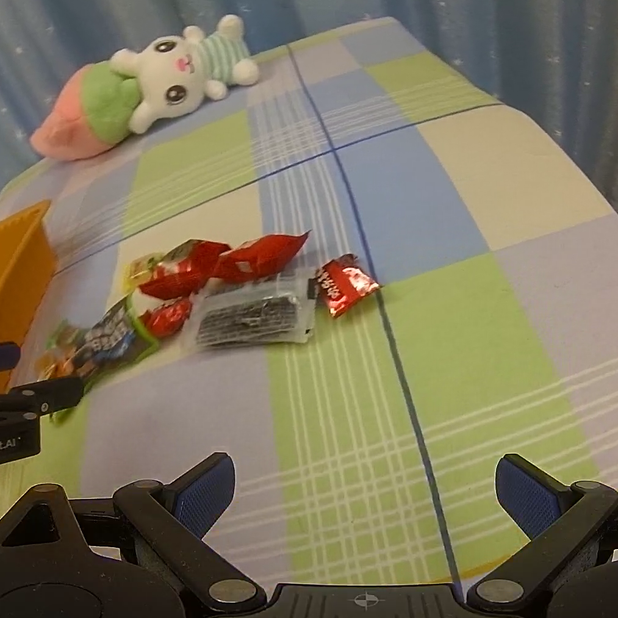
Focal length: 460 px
If a loop walks image rows from top to bottom, which of the red packet at pixel (344,284) or the plush toy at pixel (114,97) does it hit first?
(A) the red packet
(B) the plush toy
B
Compared with panning right, does panning the camera left carry more or less chance of the plush toy blocking the middle of the view?
(A) more
(B) less
A
Project the centers of the red packet at pixel (344,284) and the plush toy onto the image's horizontal axis. Which end of the resulting interval, left or right, comes from the plush toy?
(A) left
(B) right
A
If the camera fired its flash, would the plush toy catch less of that light than the red packet at pixel (344,284)?
(A) no
(B) yes
B
If both were the same real size, which would look smaller in the photo: the red packet at pixel (344,284) or the plush toy?
(A) the plush toy
(B) the red packet
A
If someone viewed this photo upside down, would the red packet at pixel (344,284) look lower than the plush toy to them?
(A) yes
(B) no
B
